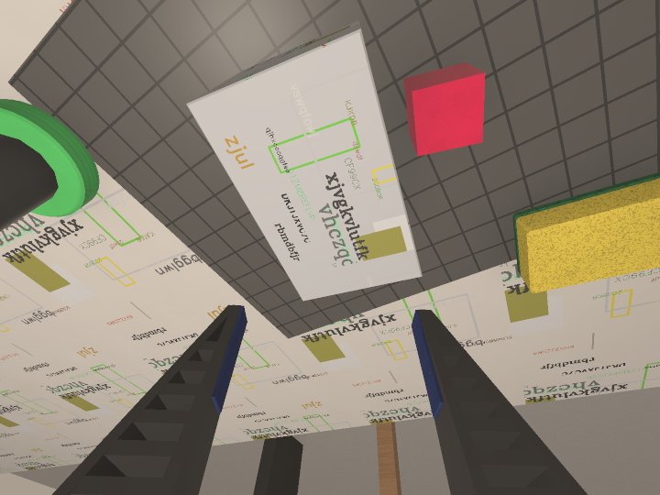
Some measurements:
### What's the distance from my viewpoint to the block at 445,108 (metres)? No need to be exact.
0.18 m

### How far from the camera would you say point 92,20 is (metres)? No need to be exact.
0.19 m

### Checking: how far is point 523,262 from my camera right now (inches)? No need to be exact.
10 in

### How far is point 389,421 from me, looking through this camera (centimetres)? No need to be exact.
50 cm

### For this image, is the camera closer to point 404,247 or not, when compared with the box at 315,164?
No

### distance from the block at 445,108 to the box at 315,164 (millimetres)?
87 mm

